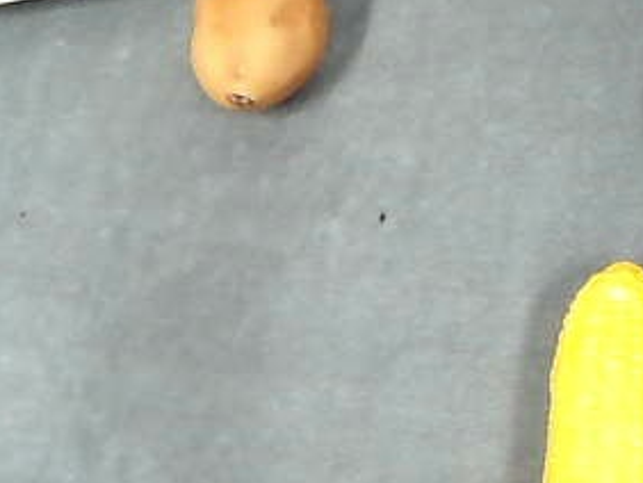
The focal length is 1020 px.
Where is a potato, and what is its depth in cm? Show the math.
Location: (258, 35)
Edge pixels: (194, 19), (329, 19)
Size in the image = 329 - 194 = 135 px
Real size ~ 6.2 cm
Depth = focal length * real size / size in the image = 1020 * 6.2 / 135 = 46.8 cm
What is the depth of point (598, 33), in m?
0.430
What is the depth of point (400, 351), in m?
0.422
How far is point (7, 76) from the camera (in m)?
0.611
